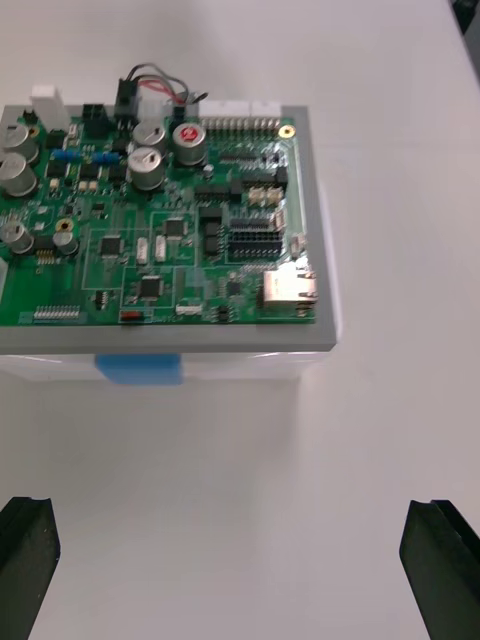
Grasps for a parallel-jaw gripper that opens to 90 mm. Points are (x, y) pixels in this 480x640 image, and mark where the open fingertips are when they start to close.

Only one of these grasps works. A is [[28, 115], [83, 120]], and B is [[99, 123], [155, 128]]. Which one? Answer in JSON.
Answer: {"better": "A", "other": "misses"}

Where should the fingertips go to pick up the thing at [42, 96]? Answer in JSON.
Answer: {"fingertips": [[50, 140], [71, 99]]}

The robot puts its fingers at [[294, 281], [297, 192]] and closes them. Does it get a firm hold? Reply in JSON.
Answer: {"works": false, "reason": "finger_hits_object"}

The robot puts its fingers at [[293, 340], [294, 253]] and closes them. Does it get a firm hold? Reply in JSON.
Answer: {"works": true}

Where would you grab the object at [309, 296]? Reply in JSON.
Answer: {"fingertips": [[285, 260], [289, 331]]}

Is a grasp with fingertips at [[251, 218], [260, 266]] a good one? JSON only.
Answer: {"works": true}

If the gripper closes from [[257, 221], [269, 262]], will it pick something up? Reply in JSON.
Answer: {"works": true}

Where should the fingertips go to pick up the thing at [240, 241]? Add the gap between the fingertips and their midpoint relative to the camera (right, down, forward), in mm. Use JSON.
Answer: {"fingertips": [[252, 219], [258, 264]], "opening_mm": 28, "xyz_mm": [11, -42, 206]}

